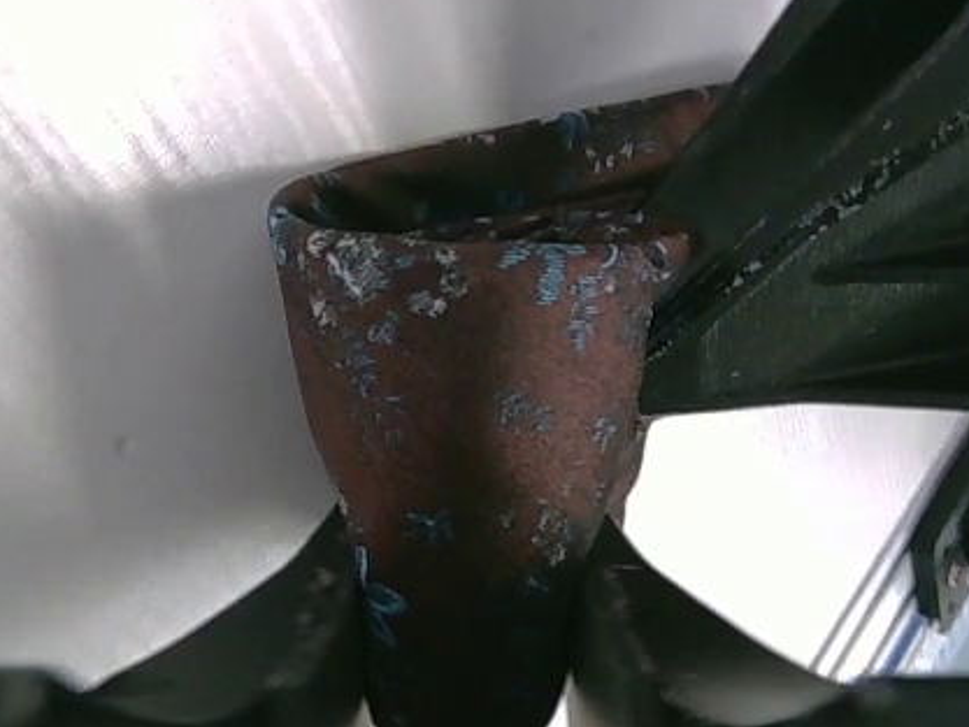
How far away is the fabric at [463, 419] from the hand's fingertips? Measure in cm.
5.4
